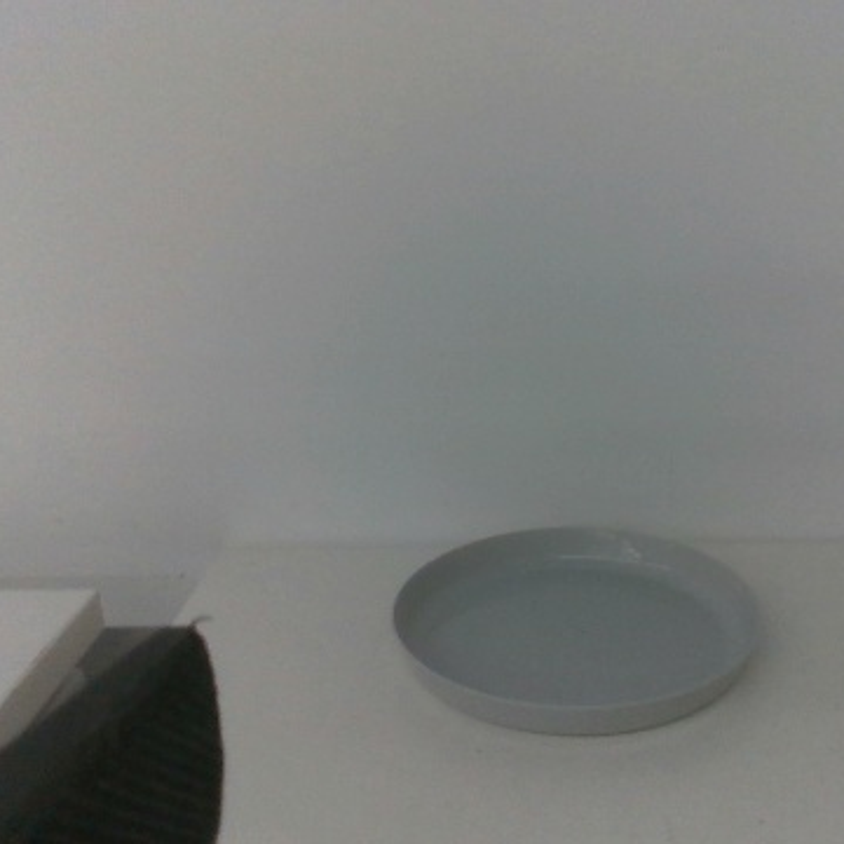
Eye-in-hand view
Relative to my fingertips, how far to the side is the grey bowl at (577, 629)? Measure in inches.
For the grey bowl at (577, 629): 1.3 inches right.
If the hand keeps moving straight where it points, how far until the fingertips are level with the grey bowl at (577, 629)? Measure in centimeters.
I'd say 37.6 centimeters.
